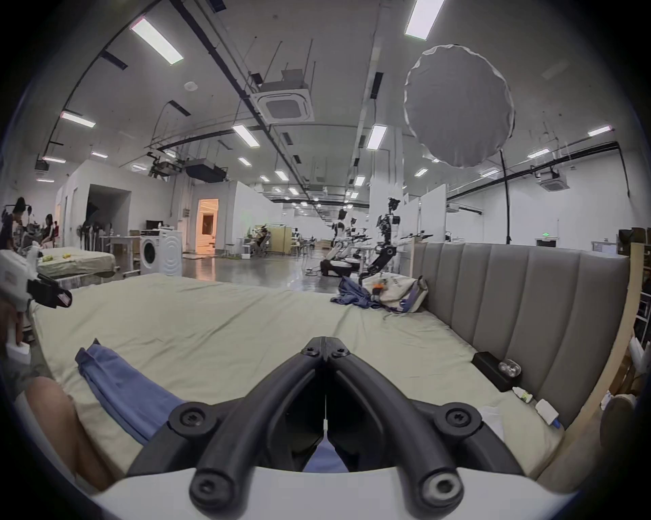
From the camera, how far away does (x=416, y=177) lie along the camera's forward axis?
23.623ft

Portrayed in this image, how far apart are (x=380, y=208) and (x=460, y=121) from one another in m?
5.544

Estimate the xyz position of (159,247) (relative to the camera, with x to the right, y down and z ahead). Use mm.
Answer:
(-2571, -191, 2270)

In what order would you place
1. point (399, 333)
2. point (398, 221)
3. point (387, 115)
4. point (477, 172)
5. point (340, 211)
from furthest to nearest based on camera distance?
point (477, 172)
point (387, 115)
point (340, 211)
point (398, 221)
point (399, 333)

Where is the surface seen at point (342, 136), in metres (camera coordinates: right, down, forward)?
(0.662, -4.712, 6.340)

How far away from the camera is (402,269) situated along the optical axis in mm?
4191

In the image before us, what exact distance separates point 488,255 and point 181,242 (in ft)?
12.650

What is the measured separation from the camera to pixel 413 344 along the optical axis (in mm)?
551

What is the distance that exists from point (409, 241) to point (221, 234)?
696.8 centimetres

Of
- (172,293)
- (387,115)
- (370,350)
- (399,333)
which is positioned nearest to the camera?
(370,350)

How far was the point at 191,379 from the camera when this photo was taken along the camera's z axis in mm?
302

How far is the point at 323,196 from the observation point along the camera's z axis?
27.141 feet

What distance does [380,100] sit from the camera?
170.78 inches

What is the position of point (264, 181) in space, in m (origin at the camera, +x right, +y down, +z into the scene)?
(-2.777, -3.556, 8.021)

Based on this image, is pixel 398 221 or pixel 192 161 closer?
pixel 398 221

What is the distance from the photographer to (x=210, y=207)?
22.896ft

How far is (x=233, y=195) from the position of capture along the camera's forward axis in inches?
266.73

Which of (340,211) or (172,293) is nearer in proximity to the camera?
(172,293)

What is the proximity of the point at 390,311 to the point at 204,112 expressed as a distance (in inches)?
305.66

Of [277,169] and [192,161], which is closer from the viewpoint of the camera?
[192,161]

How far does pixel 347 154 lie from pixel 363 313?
317.22 inches

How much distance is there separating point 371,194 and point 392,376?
6449 mm

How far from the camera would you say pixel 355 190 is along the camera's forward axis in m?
7.754
